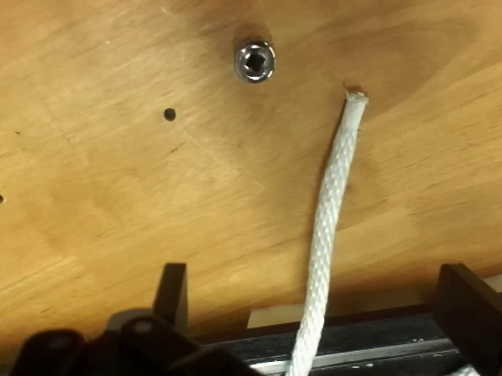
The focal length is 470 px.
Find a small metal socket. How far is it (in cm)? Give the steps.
Position in the image: (255, 61)
Endpoints: (254, 39), (254, 82)
Span in pixels = 82 − 39 = 43 px
Real span ≈ 2.7 cm
Distance from the camera = focal length × real span ÷ span in pixels = 470 × 2.7 ÷ 43 = 29.5 cm
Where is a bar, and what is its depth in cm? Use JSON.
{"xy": [378, 333], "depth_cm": 36.8}
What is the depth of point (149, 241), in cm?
40.2
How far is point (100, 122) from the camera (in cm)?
35.7
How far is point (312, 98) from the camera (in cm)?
34.6
